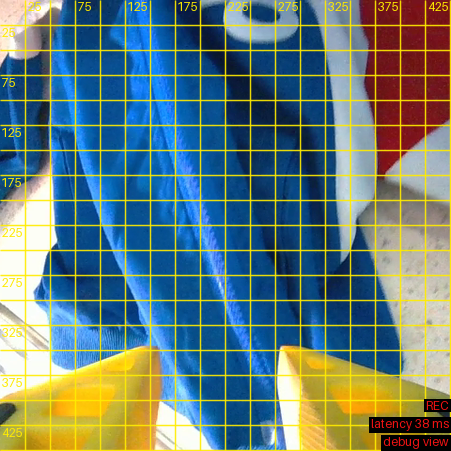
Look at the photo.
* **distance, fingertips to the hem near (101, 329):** 7 inches.
